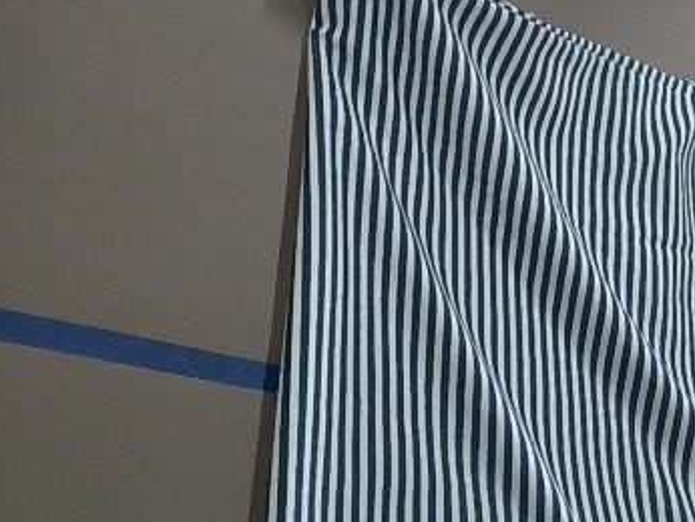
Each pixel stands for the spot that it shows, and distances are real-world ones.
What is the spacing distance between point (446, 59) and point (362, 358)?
13.1 centimetres

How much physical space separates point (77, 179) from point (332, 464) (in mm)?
133

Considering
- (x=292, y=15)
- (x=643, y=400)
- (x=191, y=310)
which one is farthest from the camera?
(x=643, y=400)

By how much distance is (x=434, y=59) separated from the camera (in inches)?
15.15

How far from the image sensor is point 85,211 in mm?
317

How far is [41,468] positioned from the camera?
11.60 inches

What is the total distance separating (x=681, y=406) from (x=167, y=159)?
239mm

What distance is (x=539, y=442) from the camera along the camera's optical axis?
0.38 m

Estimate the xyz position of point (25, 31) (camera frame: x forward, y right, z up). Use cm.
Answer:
(32.0, -11.2, 8.0)

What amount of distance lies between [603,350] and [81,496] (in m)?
0.22

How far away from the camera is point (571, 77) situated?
0.42m

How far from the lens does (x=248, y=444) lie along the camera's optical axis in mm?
326

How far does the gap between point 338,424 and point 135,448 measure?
7.3cm

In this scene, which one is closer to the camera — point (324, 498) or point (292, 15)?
point (324, 498)

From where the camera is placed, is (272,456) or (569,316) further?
(569,316)

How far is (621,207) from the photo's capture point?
1.379 ft

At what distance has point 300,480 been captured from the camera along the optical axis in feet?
1.08

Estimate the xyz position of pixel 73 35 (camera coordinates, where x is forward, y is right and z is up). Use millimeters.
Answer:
(328, -98, 81)

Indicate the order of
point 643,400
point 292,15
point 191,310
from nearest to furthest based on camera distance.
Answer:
point 191,310 → point 292,15 → point 643,400

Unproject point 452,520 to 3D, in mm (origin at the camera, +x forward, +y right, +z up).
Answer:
(349, 38, -95)

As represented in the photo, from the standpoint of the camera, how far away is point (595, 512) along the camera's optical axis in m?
0.38

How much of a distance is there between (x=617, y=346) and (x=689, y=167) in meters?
0.11

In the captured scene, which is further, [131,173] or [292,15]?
[292,15]
